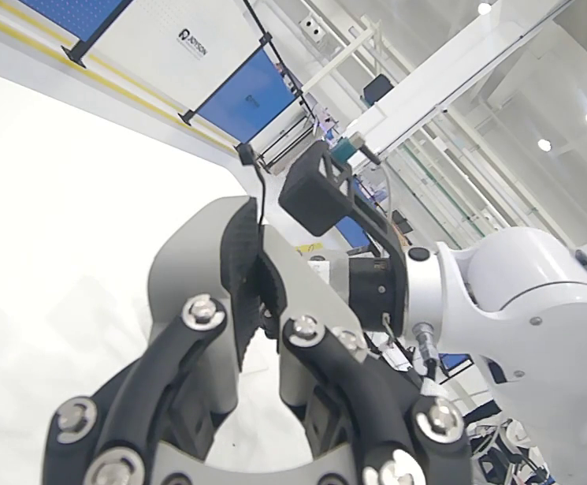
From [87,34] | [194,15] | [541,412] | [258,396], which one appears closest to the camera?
[541,412]

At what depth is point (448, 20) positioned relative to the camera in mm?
5137

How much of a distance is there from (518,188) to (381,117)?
2641 millimetres

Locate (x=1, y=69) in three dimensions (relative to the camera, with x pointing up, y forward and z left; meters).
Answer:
(0.798, 1.529, 1.337)

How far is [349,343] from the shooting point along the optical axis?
8.8 centimetres

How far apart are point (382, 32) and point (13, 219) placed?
6.61 m

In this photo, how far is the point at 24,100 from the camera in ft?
1.18

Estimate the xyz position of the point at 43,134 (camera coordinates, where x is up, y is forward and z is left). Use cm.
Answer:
(11.2, 35.9, 26.0)

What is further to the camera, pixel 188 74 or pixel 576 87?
pixel 576 87

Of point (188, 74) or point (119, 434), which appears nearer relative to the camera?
point (119, 434)

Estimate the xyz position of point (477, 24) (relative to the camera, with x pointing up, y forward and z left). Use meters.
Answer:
(2.439, 4.252, -2.067)

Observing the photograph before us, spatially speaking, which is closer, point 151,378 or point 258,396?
point 151,378

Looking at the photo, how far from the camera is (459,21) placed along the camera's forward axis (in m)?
4.98

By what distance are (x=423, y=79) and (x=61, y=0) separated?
391.0cm

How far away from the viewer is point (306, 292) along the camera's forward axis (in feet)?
0.34

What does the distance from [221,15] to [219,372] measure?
3182mm

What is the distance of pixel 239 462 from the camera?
0.32 metres

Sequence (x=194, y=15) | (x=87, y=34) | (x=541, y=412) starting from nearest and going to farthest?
1. (x=541, y=412)
2. (x=87, y=34)
3. (x=194, y=15)

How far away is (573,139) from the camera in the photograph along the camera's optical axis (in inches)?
203.90

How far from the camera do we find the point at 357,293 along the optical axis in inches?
10.76

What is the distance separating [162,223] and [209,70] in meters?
3.10

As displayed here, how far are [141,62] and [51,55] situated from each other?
2.337 ft

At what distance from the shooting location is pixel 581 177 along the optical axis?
5530mm
